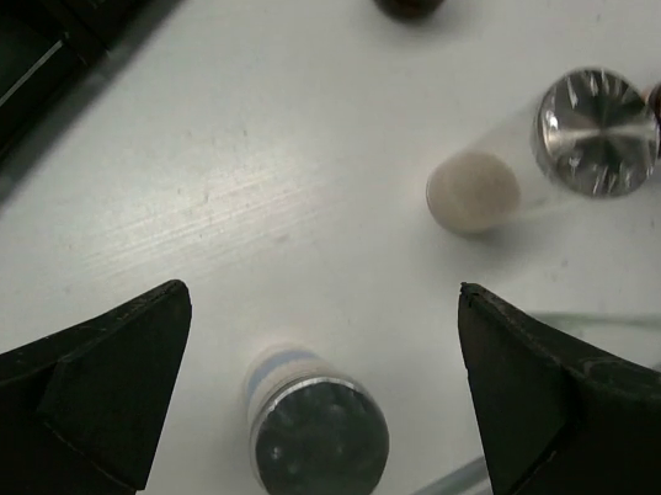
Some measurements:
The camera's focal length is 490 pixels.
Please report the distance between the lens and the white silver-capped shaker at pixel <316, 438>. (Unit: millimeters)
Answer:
196 mm.
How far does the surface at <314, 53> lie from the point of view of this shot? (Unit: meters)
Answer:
0.374 m.
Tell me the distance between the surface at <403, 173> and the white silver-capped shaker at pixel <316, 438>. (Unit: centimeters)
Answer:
23.5 cm.
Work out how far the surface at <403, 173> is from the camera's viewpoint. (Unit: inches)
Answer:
14.9 in.
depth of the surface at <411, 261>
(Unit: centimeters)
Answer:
37.1 cm.
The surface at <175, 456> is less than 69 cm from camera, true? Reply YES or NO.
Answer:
YES.
